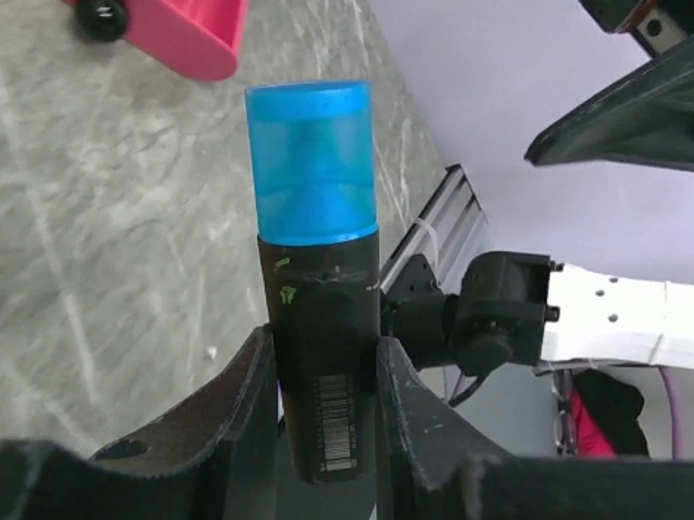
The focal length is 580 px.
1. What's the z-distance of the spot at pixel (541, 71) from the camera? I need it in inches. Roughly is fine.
approx. 25in
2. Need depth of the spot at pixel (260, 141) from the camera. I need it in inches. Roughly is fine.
approx. 5in
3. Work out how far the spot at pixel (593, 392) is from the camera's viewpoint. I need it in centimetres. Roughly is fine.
approx. 87cm
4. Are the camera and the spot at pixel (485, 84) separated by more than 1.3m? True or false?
false
